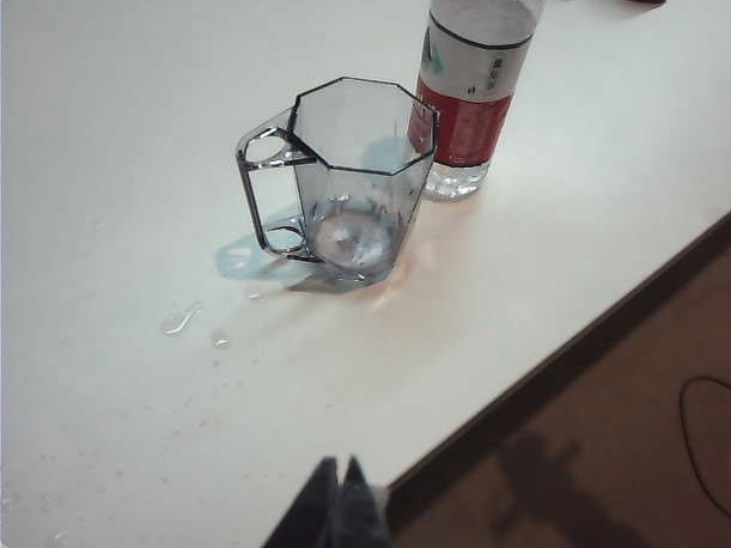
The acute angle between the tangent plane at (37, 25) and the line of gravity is 90 deg.
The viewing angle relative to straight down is 37 deg.
